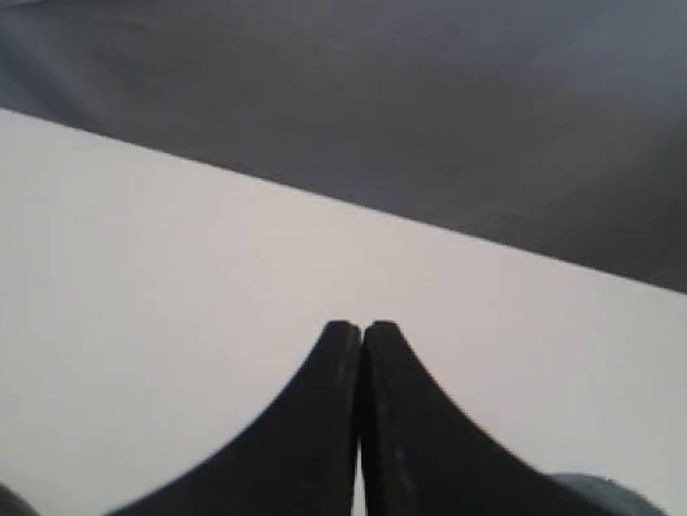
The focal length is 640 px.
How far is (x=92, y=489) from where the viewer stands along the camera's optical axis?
14.85 inches

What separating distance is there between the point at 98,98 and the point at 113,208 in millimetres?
751

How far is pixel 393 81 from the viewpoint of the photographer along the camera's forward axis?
0.941m

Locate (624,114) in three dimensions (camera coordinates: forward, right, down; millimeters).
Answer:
(860, 379, -193)

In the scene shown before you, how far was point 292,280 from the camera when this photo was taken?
1.571 feet

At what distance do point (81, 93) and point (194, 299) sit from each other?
87.7cm

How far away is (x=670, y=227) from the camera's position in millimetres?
952

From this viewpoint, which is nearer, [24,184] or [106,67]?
[24,184]

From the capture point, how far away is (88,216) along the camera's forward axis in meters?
0.516

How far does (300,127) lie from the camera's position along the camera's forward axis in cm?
105.6

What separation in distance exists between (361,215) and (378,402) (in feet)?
1.444

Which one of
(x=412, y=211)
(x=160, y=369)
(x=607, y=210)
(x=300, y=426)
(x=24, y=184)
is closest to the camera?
(x=300, y=426)

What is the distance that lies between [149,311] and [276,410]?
39.5 cm

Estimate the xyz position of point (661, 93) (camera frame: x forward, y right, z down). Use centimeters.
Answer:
(82.4, 41.1, -21.3)

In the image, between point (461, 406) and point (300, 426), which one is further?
point (461, 406)

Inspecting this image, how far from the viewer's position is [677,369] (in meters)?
0.439

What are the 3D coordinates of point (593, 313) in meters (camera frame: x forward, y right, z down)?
(0.468, 0.180, 0.040)

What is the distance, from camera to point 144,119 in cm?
117.6

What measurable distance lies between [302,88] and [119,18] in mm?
318

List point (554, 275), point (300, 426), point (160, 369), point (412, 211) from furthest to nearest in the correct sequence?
point (412, 211) > point (554, 275) > point (160, 369) > point (300, 426)

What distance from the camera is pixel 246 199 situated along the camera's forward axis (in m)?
0.534

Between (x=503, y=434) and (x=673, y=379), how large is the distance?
12.7 cm

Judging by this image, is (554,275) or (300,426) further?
(554,275)
